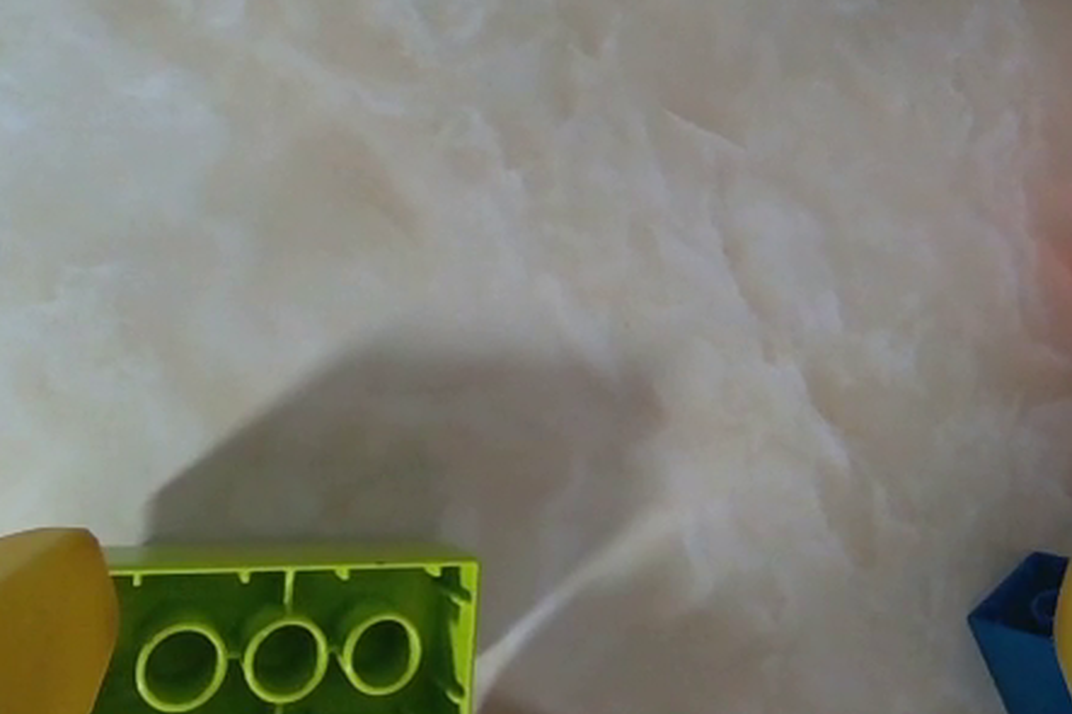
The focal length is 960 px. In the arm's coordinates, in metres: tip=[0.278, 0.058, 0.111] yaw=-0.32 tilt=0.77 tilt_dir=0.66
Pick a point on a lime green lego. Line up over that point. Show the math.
Lime green lego: at (262, 657)
Going straight down, the gripper lands at: (332, 491)
Offset right in the image ≈ -0.014 m
Offset up in the image ≈ -0.026 m
Image right, in the arm's axes = (cos(yaw), sin(yaw)) = (cos(-0.32), sin(-0.32)) = (0.949, -0.315)
Image up, in the arm's axes = (-sin(yaw), cos(yaw)) = (0.315, 0.949)
Move = offset right · image right + offset up · image up = -0.014 · (0.949, -0.315) + (-0.026) · (0.315, 0.949) = (-0.021, -0.020) m
Target = tip + move = (0.278, 0.058) + (-0.021, -0.020) = (0.257, 0.038) m
Length of the move = √((-0.021)² + (-0.020)²) = 0.029 m
Already lined up (within 0.02 m)? 0.029 ≥ 0.02, so no
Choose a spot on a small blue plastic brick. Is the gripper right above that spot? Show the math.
Small blue plastic brick: at (1010, 625)
Going straight down, the gripper lands at: (332, 491)
Offset right in the image ≈ 0.170 m
Offset up in the image ≈ -0.040 m
Image right, in the arm's axes = (cos(yaw), sin(yaw)) = (cos(-0.32), sin(-0.32)) = (0.949, -0.315)
Image up, in the arm's axes = (-sin(yaw), cos(yaw)) = (0.315, 0.949)
Move = offset right · image right + offset up · image up = 0.170 · (0.949, -0.315) + (-0.040) · (0.315, 0.949) = (0.149, -0.092) m
Target = tip + move = (0.278, 0.058) + (0.149, -0.092) = (0.427, -0.034) m
Length of the move = √(0.149² + (-0.092)²) = 0.175 m
Lined up (within 0.02 m)? 0.175 ≥ 0.02, so no
